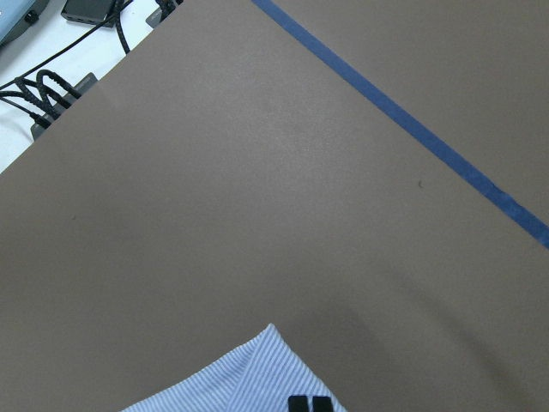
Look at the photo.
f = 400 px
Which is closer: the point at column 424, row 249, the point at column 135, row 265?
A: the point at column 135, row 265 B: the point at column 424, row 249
B: the point at column 424, row 249
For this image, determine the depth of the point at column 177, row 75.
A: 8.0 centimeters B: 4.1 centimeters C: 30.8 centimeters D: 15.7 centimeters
C: 30.8 centimeters
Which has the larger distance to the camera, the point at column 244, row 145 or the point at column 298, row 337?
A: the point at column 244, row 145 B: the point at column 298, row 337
A: the point at column 244, row 145
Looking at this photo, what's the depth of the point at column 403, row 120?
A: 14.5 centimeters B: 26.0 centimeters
B: 26.0 centimeters
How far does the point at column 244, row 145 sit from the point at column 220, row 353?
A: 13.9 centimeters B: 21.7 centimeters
A: 13.9 centimeters
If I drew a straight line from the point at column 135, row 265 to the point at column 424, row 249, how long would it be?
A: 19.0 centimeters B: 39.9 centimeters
A: 19.0 centimeters
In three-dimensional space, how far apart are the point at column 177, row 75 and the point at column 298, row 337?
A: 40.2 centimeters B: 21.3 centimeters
B: 21.3 centimeters
